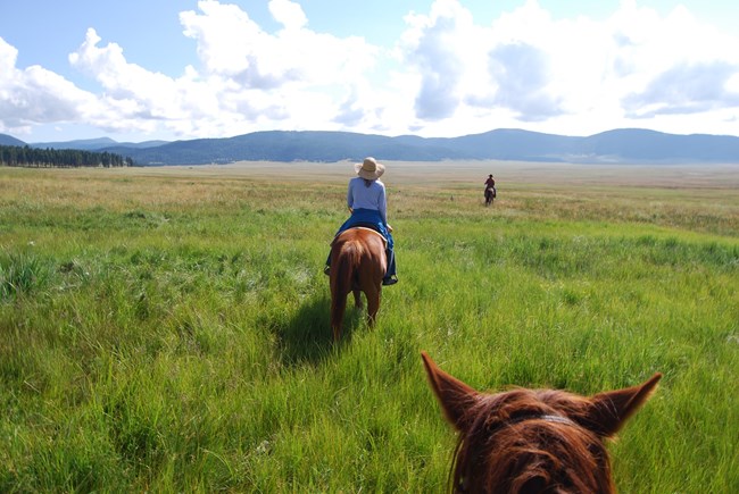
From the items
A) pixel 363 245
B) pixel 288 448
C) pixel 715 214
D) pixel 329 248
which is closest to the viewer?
pixel 288 448

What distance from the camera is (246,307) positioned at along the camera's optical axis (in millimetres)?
5207

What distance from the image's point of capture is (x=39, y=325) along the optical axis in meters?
4.17

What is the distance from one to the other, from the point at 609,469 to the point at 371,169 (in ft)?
18.1

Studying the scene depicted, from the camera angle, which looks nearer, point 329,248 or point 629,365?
point 629,365

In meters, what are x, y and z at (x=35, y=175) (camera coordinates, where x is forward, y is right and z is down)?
(48.34, -40.77, -8.75)

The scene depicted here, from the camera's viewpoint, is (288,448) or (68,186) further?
(68,186)

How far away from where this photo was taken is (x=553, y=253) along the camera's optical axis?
10219mm

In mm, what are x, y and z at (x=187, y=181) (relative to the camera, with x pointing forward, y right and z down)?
(50969, -23505, -8494)

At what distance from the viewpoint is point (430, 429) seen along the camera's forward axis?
2756 mm

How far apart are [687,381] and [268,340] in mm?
4083

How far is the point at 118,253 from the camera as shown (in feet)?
26.9

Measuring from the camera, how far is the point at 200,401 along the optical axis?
9.61ft

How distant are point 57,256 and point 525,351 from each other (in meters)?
8.33

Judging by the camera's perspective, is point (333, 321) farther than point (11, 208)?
No

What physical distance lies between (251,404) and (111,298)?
127 inches

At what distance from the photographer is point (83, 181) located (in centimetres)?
3747

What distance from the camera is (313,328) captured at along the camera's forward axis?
479cm

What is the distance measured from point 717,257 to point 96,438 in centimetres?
1328

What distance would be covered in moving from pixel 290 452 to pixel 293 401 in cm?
57

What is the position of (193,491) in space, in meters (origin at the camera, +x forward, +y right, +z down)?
(2.22, -0.99, 1.37)

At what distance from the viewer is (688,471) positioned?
249 centimetres

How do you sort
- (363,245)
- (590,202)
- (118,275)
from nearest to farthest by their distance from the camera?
1. (363,245)
2. (118,275)
3. (590,202)
